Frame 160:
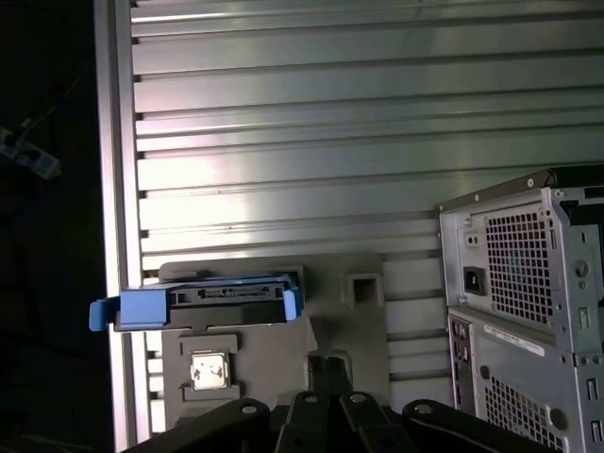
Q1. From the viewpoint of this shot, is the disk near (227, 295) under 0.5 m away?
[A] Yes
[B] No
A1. [A] Yes

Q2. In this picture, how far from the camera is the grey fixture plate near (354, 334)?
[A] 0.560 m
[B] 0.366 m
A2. [B] 0.366 m

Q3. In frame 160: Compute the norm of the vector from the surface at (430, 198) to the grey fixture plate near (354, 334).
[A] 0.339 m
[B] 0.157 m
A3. [B] 0.157 m

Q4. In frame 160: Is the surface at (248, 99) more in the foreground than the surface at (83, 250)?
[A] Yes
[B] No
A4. [A] Yes

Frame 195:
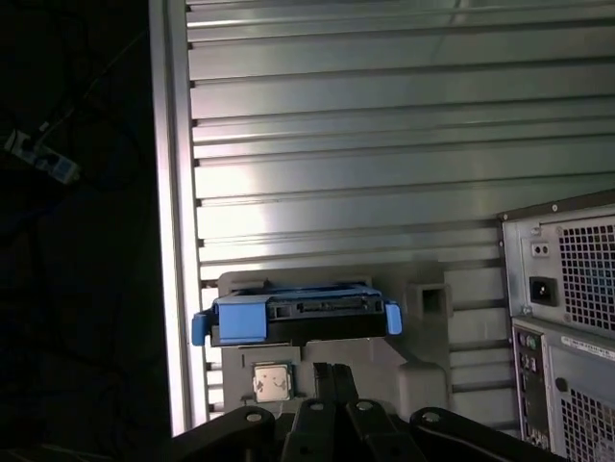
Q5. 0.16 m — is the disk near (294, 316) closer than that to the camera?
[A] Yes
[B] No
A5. [B] No

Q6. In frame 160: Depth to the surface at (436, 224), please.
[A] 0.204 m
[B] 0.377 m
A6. [B] 0.377 m

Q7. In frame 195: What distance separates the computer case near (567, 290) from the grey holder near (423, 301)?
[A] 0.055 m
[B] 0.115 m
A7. [B] 0.115 m

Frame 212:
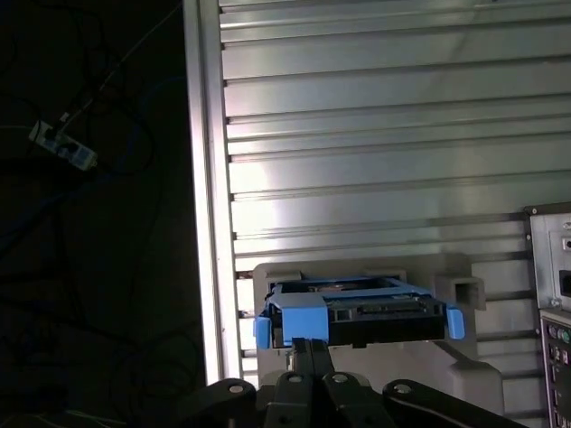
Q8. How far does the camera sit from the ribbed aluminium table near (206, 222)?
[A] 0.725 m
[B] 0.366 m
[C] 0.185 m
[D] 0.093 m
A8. [B] 0.366 m

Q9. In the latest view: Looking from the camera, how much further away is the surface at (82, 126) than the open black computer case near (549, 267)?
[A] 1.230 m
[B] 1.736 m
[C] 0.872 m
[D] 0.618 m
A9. [C] 0.872 m

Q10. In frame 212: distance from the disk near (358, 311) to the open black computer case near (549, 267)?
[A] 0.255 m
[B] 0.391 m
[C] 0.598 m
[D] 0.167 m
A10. [A] 0.255 m

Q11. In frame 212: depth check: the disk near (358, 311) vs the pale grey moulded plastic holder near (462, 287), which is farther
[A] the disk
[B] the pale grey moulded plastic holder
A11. [B] the pale grey moulded plastic holder

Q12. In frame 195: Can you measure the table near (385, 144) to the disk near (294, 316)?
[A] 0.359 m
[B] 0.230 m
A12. [B] 0.230 m

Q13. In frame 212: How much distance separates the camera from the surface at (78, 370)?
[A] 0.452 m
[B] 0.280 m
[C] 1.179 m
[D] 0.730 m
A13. [C] 1.179 m

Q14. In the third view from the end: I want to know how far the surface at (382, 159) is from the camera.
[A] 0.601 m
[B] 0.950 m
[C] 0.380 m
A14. [C] 0.380 m

